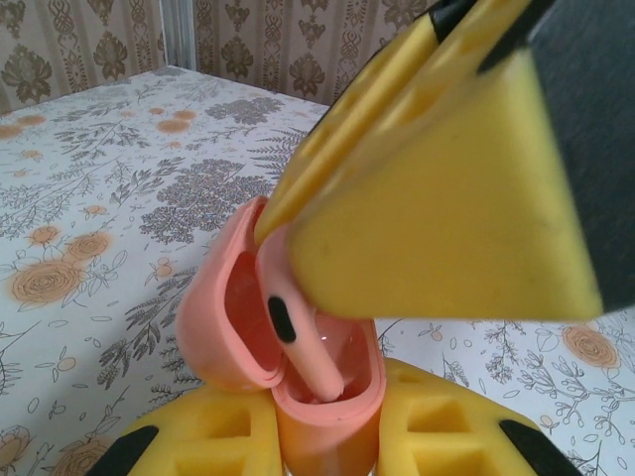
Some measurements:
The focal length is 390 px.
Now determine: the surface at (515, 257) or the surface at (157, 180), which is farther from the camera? The surface at (157, 180)
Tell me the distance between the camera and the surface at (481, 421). 2.4in
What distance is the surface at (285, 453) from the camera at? 2.8in
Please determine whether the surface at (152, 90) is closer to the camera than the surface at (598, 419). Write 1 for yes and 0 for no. 0
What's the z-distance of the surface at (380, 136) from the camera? 2.2in
